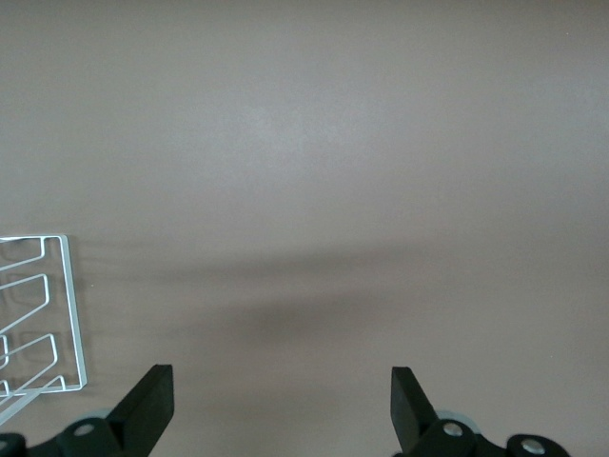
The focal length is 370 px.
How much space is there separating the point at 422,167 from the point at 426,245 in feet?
0.371

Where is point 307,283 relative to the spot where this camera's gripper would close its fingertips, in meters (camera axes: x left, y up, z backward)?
(-0.011, -0.011, -0.374)

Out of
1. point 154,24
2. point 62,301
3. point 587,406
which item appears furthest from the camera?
point 587,406

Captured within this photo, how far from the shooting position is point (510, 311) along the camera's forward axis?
558mm

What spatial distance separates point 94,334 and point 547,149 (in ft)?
2.333

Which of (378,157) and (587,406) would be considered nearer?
(378,157)

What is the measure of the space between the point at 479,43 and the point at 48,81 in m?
0.585

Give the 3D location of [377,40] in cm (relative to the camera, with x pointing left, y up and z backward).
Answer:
(-9.5, 26.1, -49.7)

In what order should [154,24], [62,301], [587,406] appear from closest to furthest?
[154,24]
[62,301]
[587,406]

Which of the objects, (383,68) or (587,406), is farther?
(587,406)

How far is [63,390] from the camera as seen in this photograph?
536 mm

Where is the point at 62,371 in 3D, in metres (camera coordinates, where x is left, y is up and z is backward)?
(0.362, -0.205, -0.539)

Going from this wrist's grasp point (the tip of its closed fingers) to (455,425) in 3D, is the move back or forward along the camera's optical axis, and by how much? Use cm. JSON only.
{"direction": "back", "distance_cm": 6.0}

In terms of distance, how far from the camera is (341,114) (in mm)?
508

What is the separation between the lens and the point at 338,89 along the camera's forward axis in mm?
503

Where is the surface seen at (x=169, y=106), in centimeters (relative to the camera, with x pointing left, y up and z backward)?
(18.6, 17.1, -49.7)

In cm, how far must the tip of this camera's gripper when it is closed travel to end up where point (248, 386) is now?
43.5

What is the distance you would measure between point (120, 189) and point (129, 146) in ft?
0.203

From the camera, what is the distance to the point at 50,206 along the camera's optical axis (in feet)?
1.666

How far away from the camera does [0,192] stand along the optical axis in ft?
1.649

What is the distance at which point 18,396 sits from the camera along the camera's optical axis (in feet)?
1.762

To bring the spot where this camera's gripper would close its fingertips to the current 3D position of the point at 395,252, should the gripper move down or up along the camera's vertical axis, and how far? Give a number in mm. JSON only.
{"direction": "up", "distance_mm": 33}

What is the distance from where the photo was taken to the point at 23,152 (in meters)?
0.497

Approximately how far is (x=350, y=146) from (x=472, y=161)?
177mm

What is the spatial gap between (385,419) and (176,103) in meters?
0.560

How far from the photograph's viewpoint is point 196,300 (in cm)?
53.5
